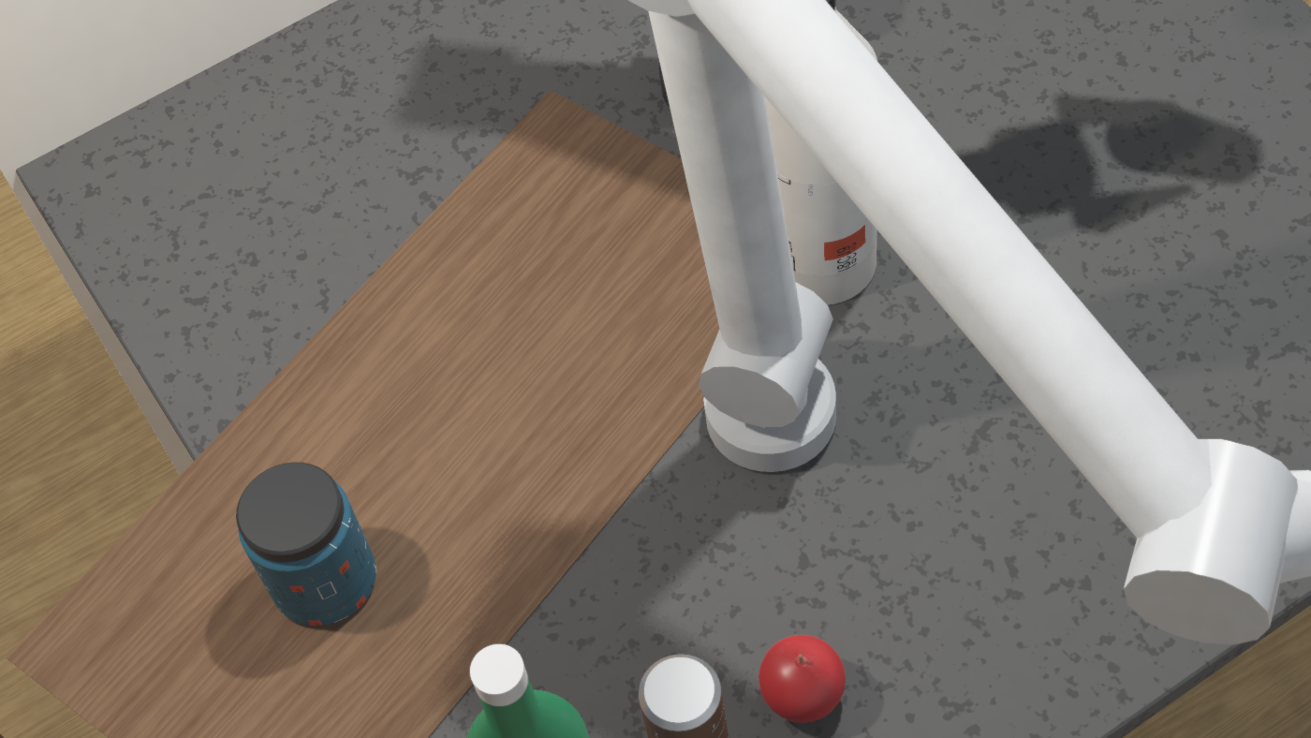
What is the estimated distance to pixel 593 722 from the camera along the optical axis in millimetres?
1399

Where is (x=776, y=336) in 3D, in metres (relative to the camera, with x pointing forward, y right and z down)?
(1.382, 0.085, -0.023)

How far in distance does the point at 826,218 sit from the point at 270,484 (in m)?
0.45

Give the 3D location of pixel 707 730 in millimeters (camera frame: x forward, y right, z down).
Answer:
(1265, 33, 232)

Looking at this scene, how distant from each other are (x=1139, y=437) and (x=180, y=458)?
135.4cm

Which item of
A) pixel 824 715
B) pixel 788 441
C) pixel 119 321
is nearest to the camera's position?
pixel 824 715

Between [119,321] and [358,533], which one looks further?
[119,321]

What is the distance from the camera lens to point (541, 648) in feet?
4.70

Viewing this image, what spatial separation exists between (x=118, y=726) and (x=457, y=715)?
0.25 m

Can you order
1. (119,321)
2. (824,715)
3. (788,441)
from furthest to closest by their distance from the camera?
(119,321), (788,441), (824,715)

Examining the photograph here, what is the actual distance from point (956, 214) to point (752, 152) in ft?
0.69

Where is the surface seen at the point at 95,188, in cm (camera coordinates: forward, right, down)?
(171.0, -48.5, -15.6)

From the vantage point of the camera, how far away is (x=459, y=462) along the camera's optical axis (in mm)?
1524

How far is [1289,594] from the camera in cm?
140.4

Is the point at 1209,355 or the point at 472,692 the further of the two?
the point at 1209,355

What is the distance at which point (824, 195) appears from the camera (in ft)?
4.77

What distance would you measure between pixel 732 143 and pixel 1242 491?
1.225 ft

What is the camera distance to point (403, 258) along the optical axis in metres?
1.64

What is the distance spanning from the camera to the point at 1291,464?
4.790 ft

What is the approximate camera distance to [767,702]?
1.37m

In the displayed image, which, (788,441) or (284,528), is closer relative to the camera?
(284,528)

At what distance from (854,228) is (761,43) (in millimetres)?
453

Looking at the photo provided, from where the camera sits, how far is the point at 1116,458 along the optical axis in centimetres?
104.1
